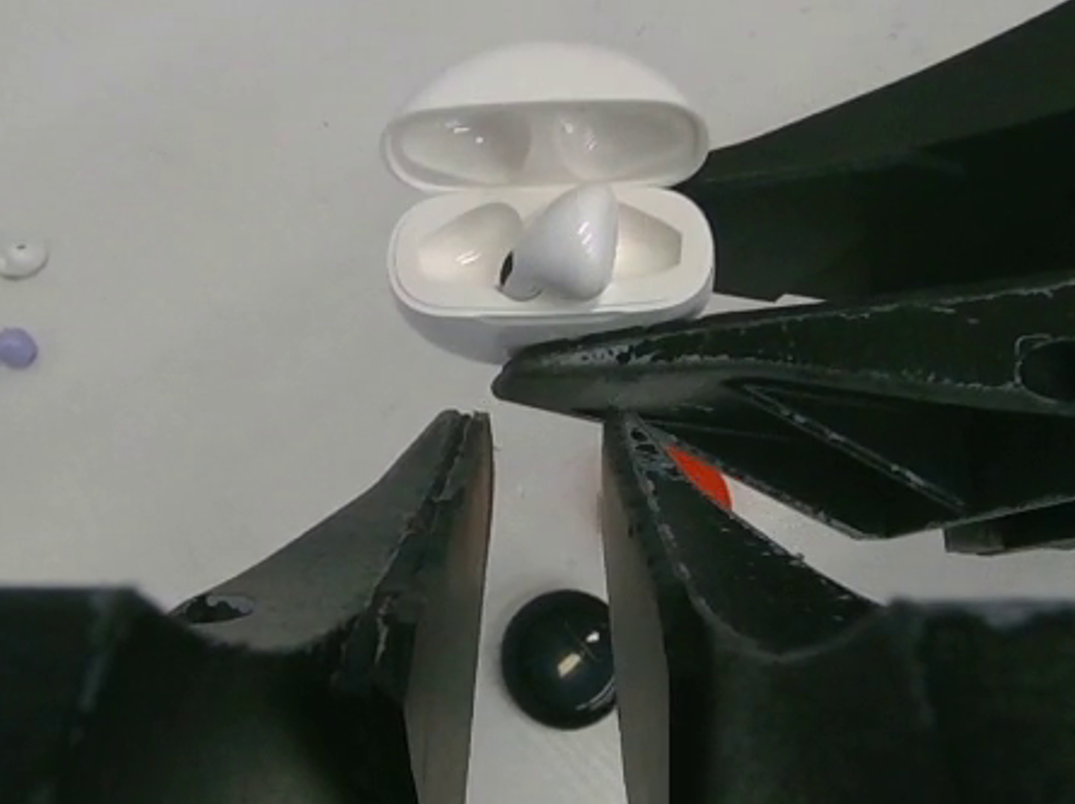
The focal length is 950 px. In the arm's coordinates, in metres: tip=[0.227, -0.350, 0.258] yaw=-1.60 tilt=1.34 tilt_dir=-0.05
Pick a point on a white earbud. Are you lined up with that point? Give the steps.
White earbud: pixel (566, 257)
Spot straight below the gripper: (499, 634)
Offset right in the picture ≈ 0.001 m
Offset up in the picture ≈ 0.014 m
Picture right, in the arm's axes = (cos(yaw), sin(yaw)) = (cos(-1.60), sin(-1.60)) = (-0.029, -1.000)
Picture up, in the arm's axes = (-sin(yaw), cos(yaw)) = (1.000, -0.029)
Move = offset right * picture right + offset up * picture up = 0.001 * (-0.029, -1.000) + 0.014 * (1.000, -0.029) = (0.014, -0.001) m
Target = tip + move = (0.227, -0.350) + (0.014, -0.001) = (0.241, -0.351) m
Distance to move = sqrt(0.014^2 + (-0.001)^2) = 0.014 m
Lined up (within 0.02 m)? 0.014 < 0.02, so yes
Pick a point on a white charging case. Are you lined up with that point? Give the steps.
White charging case: pixel (523, 124)
Spot straight below the gripper: (499, 634)
Offset right in the picture ≈ -0.006 m, ignoring height (the point only appears right of the landing spot because of the viewpoint)
Offset up in the picture ≈ 0.033 m
Picture right, in the arm's axes = (cos(yaw), sin(yaw)) = (cos(-1.60), sin(-1.60)) = (-0.029, -1.000)
Picture up, in the arm's axes = (-sin(yaw), cos(yaw)) = (1.000, -0.029)
Move = offset right * picture right + offset up * picture up = -0.006 * (-0.029, -1.000) + 0.033 * (1.000, -0.029) = (0.033, 0.005) m
Target = tip + move = (0.227, -0.350) + (0.033, 0.005) = (0.260, -0.345) m
Distance to move = sqrt(0.033^2 + 0.005^2) = 0.033 m
Lined up (within 0.02 m)? 0.033 >= 0.02, so no
